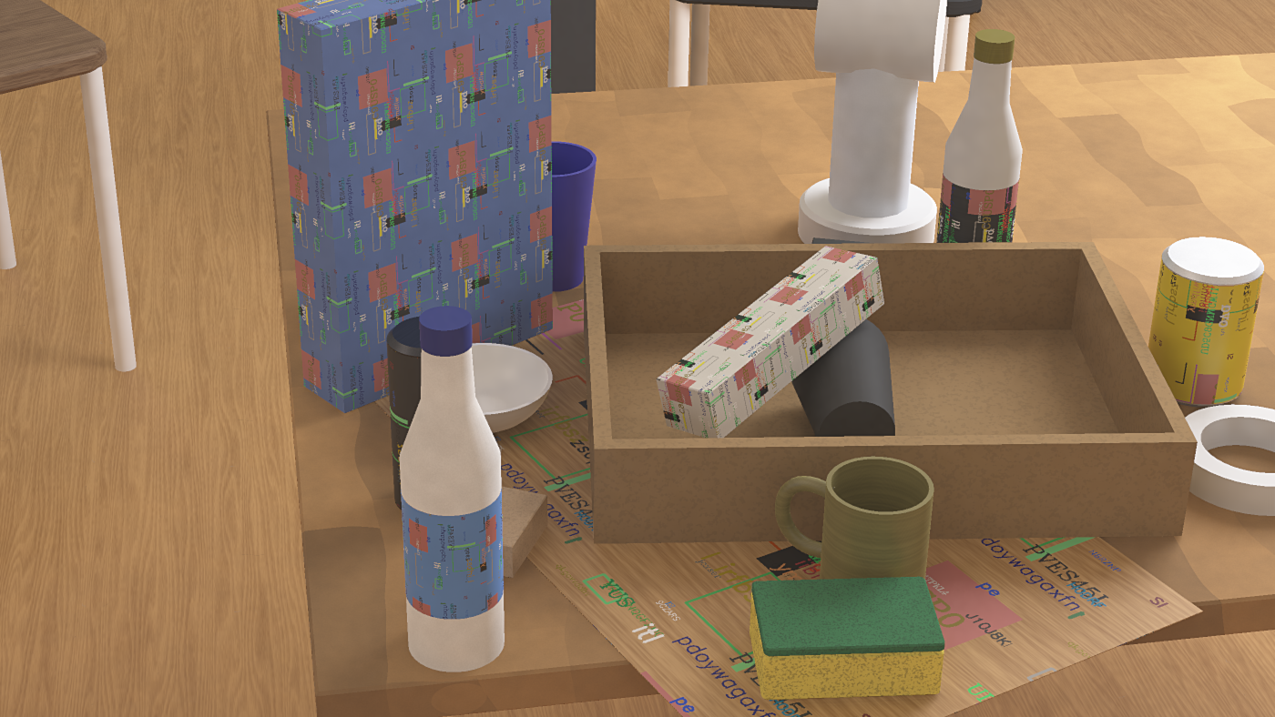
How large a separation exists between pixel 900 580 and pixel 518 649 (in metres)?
0.242

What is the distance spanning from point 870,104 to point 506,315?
1.165 ft

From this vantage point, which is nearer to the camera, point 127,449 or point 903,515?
point 903,515

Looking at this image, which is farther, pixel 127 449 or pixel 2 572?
pixel 127 449

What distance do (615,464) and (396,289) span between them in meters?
0.258

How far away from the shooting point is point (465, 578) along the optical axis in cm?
127.9

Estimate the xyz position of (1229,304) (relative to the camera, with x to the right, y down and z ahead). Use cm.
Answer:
(43.1, -4.0, 155.7)

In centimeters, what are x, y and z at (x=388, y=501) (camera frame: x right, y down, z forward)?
(-17.2, 9.9, 147.6)

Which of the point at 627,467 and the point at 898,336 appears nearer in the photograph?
the point at 627,467

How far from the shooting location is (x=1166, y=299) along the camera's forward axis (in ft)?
5.187

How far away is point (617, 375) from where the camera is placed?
64.05 inches

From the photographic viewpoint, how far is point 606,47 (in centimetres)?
394.5

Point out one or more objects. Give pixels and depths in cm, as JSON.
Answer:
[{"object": "box", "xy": [770, 343], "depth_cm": 146.1}, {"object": "can", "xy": [1205, 318], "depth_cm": 156.4}]

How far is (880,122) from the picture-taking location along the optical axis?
1.761 metres

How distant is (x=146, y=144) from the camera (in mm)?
3532

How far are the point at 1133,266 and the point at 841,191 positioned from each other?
255 mm

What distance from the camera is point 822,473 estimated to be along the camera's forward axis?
1.415m

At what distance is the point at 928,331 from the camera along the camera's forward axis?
169.5cm
